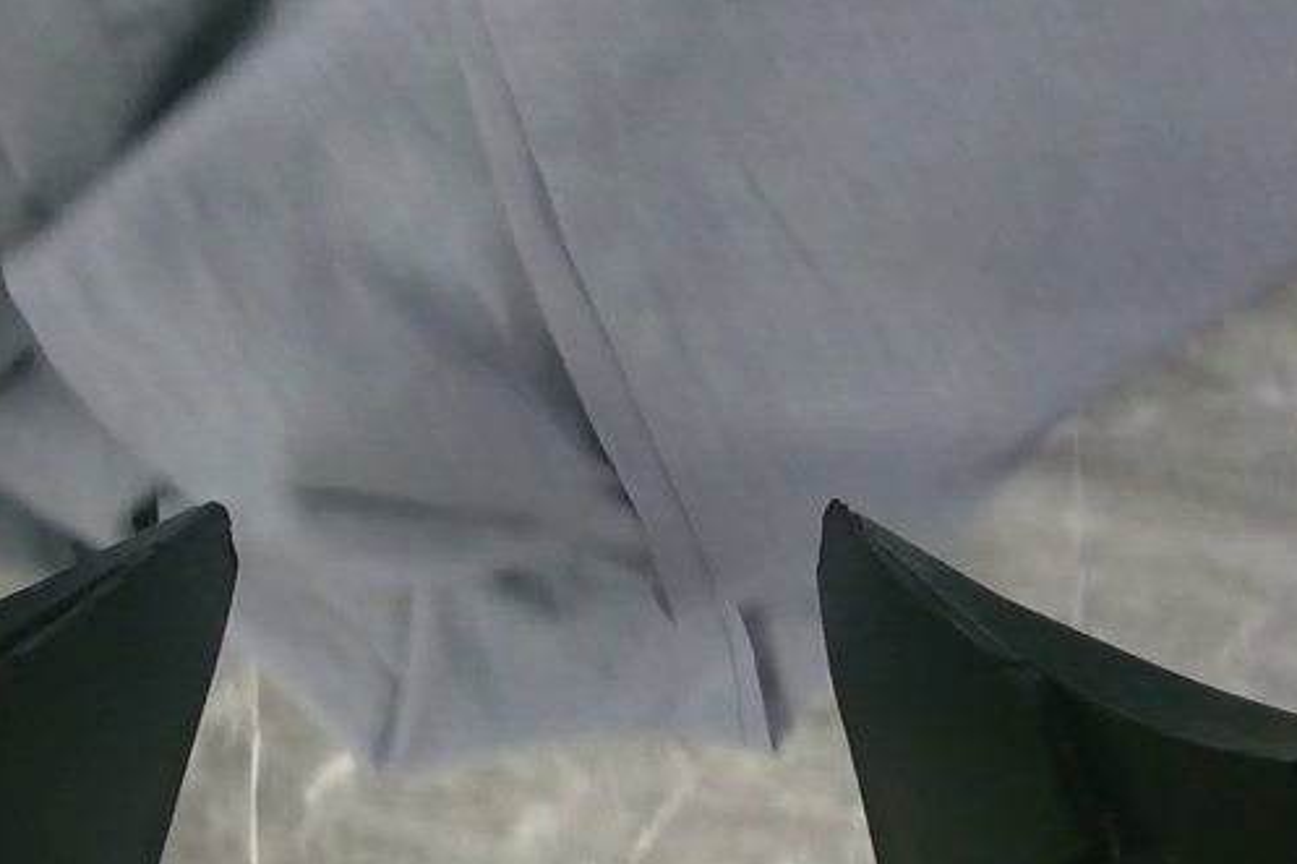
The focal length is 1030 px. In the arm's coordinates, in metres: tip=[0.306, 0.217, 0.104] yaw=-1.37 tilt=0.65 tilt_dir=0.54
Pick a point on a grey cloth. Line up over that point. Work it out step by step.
Grey cloth: at (520, 189)
Going straight down, the gripper lands at: (564, 476)
Offset right in the image ≈ -0.006 m
Offset up in the image ≈ 0.048 m
Image right, in the arm's axes = (cos(yaw), sin(yaw)) = (cos(-1.37), sin(-1.37)) = (0.199, -0.980)
Image up, in the arm's axes = (-sin(yaw), cos(yaw)) = (0.980, 0.199)
Move = offset right * image right + offset up * image up = -0.006 * (0.199, -0.980) + 0.048 * (0.980, 0.199) = (0.046, 0.015) m
Target = tip + move = (0.306, 0.217) + (0.046, 0.015) = (0.352, 0.232) m
Length of the move = sqrt(0.046^2 + 0.015^2) = 0.048 m
Already lined up (within 0.02 m)? 0.048 >= 0.02, so no
